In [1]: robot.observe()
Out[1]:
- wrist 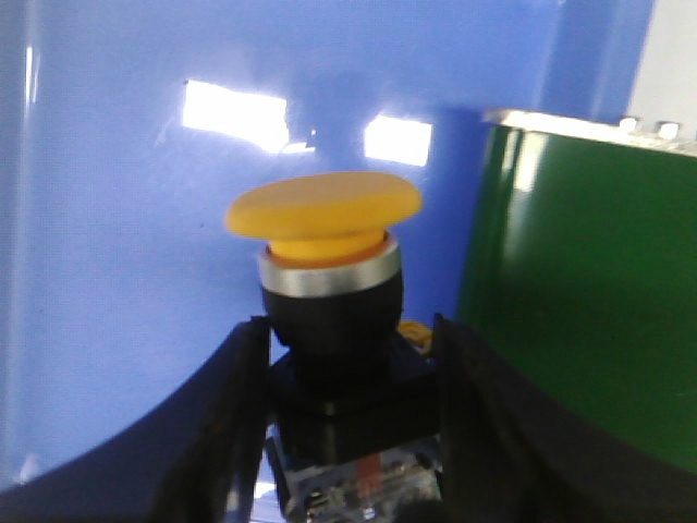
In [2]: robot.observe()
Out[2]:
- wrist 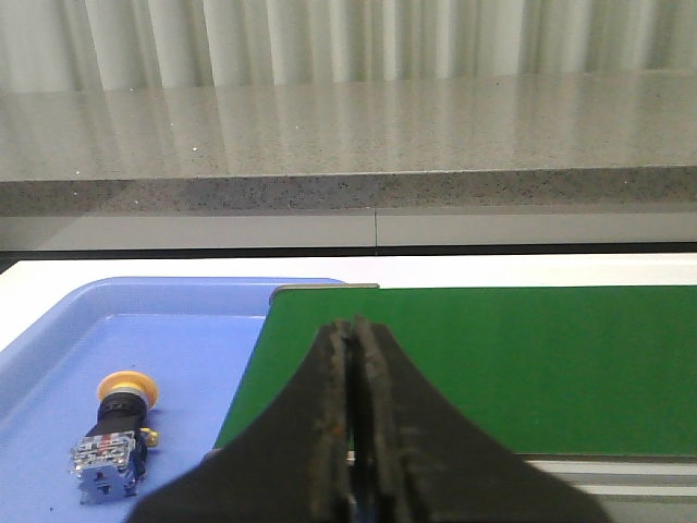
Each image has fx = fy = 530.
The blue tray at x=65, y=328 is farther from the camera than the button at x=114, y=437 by 12.6 centimetres.
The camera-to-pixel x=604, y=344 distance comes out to 30.9 centimetres.
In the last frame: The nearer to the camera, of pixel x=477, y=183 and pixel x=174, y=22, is pixel x=477, y=183.
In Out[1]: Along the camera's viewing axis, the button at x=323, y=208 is 10.5 centimetres out.
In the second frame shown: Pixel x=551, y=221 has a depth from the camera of 54.8 centimetres.
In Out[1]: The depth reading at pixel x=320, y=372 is 11.1 centimetres.
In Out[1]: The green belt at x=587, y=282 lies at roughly 18.5 centimetres from the camera.
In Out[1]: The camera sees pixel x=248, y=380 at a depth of 10.0 centimetres.
